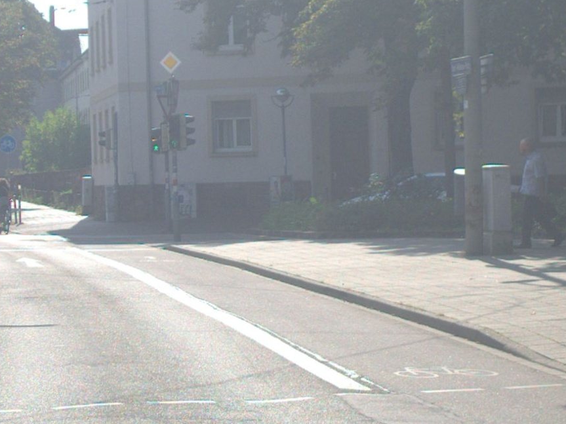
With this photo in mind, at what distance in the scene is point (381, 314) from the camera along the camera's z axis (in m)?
24.3

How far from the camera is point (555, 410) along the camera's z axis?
1502cm

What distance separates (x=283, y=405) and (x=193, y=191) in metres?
38.6

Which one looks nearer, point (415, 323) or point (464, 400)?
point (464, 400)

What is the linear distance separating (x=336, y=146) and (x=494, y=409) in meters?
51.1

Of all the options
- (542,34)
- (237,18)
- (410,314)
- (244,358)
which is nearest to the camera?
(244,358)

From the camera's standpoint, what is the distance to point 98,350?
765 inches

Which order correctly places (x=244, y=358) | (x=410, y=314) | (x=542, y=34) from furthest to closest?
(x=542, y=34) → (x=410, y=314) → (x=244, y=358)

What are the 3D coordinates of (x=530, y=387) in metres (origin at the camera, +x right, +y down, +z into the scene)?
(1.81, 1.27, 16.49)

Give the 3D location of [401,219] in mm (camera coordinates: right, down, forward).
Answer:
(2261, 135, 43221)

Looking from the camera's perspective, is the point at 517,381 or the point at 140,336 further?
the point at 140,336

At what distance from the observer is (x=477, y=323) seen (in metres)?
21.5

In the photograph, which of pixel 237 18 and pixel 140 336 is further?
pixel 237 18

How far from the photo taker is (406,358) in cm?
1904

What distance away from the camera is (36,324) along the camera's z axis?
23045 millimetres

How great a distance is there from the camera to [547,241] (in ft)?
116

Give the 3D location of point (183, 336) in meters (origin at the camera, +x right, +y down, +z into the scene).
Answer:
(-0.94, 1.17, 21.20)

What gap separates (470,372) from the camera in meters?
17.7

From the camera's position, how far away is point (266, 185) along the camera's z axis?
218 feet

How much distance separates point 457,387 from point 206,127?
37674 mm

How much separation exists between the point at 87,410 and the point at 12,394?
4.15ft

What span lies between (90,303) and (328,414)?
11.9m

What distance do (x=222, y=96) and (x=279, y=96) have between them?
1738 mm
